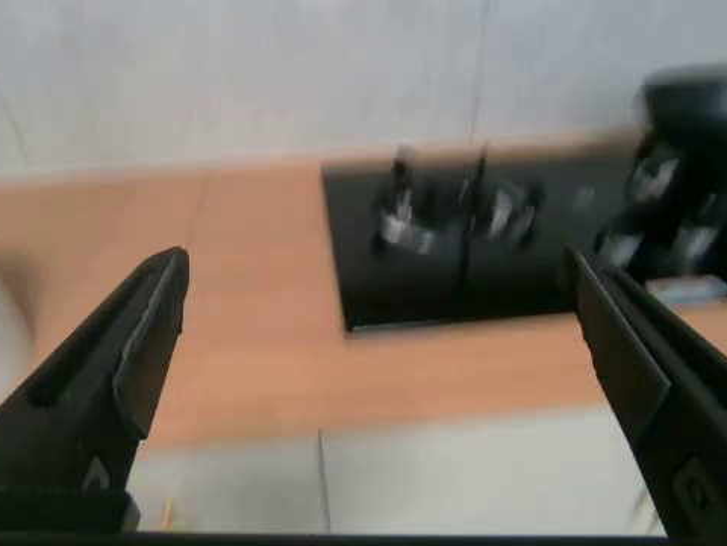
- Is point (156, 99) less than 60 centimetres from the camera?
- no
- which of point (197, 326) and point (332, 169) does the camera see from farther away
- point (332, 169)
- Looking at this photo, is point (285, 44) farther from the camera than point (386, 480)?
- yes
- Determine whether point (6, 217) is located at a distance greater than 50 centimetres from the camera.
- yes
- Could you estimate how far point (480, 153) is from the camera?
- about 87.4 centimetres
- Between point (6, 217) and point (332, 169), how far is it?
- about 50.2 centimetres
